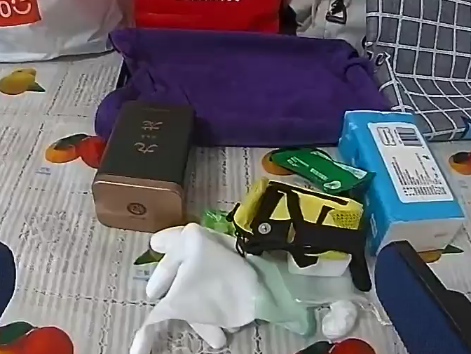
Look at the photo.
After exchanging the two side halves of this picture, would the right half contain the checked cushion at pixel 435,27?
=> no
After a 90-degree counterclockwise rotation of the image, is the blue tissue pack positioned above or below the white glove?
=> above
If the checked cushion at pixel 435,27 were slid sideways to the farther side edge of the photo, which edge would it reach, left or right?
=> left
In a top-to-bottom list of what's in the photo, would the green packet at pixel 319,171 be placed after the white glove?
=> no
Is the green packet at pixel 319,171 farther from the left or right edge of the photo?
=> left
